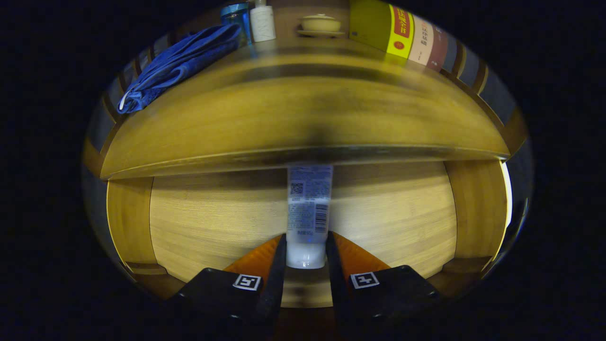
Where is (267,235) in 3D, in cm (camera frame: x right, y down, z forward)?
(-3.8, 6.4, 13.5)

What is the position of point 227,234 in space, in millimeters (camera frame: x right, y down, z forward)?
(-81, 68, 133)

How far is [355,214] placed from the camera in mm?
138

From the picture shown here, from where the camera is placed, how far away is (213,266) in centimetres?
12.3

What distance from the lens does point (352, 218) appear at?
0.137 metres

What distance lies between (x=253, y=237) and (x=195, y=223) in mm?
76

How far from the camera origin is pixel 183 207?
0.456 ft

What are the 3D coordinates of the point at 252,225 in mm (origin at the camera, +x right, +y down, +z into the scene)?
(-52, 53, 136)

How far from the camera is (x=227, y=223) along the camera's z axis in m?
0.136

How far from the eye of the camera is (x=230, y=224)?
13.6 cm

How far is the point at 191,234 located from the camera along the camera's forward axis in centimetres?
13.2

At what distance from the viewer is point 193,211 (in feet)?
0.453

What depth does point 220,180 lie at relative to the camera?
14.6cm
